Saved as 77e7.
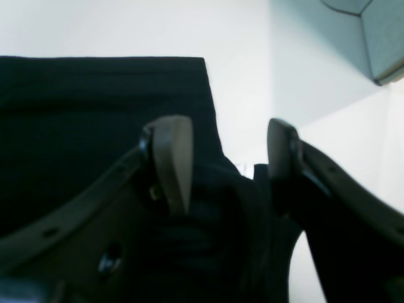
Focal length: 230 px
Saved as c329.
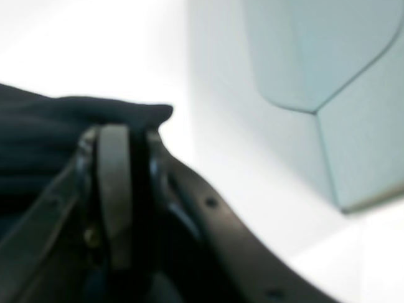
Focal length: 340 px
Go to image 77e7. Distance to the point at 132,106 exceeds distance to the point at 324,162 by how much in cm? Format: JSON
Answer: {"estimate_cm": 12.7}
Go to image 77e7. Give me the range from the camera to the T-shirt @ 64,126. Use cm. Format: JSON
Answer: {"estimate_cm": 19.0}
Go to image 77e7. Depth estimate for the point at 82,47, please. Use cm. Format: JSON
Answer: {"estimate_cm": 21.6}
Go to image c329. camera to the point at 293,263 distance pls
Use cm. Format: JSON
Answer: {"estimate_cm": 26.4}
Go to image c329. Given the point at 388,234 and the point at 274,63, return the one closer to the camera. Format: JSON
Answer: {"estimate": "point at 388,234"}
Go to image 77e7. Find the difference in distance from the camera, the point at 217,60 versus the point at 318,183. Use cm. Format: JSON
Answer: {"estimate_cm": 16.0}
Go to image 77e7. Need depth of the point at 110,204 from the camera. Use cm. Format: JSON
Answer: {"estimate_cm": 7.2}
